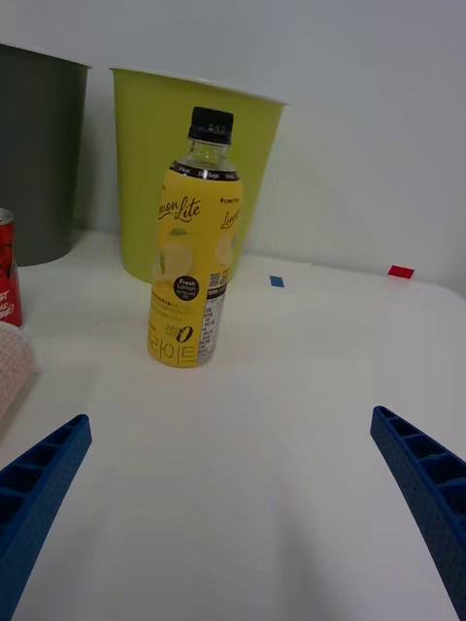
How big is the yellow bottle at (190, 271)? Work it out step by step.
Real span ≈ 20.5 cm
Opposite edges: (177, 367), (213, 110)
Span in pixels = √((213 − 177)² + (367 − 110)²) = 260 px
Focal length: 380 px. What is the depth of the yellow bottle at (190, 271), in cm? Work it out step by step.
Depth = focal length × real span ÷ span in pixels = 380 × 20.5 ÷ 260 = 30.0 cm
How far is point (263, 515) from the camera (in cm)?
22.9
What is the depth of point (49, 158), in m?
0.423
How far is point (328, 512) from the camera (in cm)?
23.8
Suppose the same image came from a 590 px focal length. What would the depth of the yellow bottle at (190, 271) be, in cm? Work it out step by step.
Depth = focal length × real span ÷ span in pixels = 590 × 20.5 ÷ 260 = 46.5 cm
